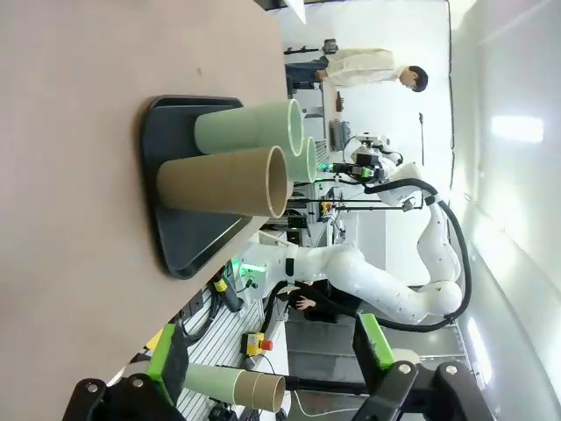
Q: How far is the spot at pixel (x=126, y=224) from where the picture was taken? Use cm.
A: 35.0 cm
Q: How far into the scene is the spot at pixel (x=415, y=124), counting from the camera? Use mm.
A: 3088 mm
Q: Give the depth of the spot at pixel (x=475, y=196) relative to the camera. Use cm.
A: 332.3 cm
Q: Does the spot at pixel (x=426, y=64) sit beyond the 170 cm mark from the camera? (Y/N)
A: Y
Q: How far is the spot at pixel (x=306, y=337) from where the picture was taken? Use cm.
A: 368.3 cm
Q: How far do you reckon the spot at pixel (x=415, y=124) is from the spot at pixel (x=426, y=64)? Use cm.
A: 69.9 cm
